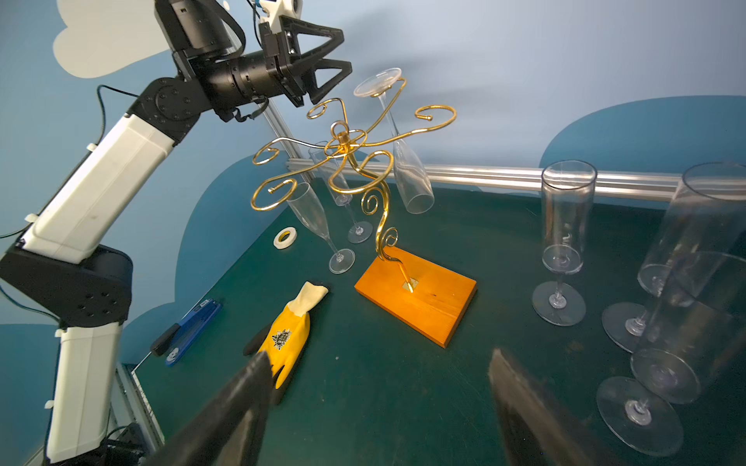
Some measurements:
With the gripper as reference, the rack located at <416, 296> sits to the right.
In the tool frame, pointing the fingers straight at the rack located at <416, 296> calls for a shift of 7.6 centimeters right and 25.2 centimeters down.
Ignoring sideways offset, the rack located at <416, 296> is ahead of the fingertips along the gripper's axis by 31.3 centimeters.
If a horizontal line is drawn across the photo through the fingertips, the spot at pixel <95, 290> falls above it.
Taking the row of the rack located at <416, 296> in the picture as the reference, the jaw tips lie below it.
